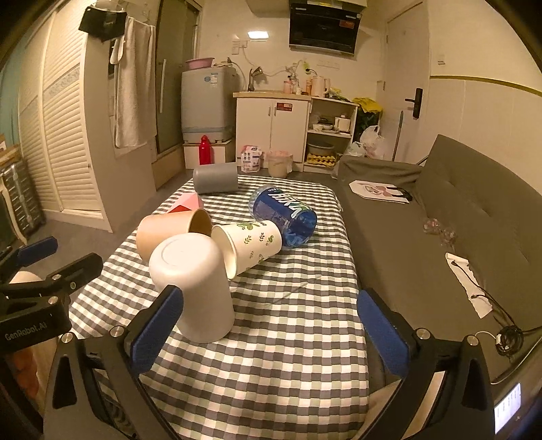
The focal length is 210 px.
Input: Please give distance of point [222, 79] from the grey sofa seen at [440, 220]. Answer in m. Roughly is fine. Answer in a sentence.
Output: Measured point to point, point [222, 79] and the grey sofa seen at [440, 220] are 1.98 m apart.
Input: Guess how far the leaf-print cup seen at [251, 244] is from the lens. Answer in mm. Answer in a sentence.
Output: The estimated depth of the leaf-print cup seen at [251, 244] from the camera is 253 mm.
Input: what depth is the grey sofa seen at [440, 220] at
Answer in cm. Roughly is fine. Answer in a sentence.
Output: The grey sofa seen at [440, 220] sits 77 cm from the camera.
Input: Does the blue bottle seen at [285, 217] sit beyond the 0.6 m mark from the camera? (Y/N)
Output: N.
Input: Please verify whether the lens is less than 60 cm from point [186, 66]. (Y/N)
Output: N.
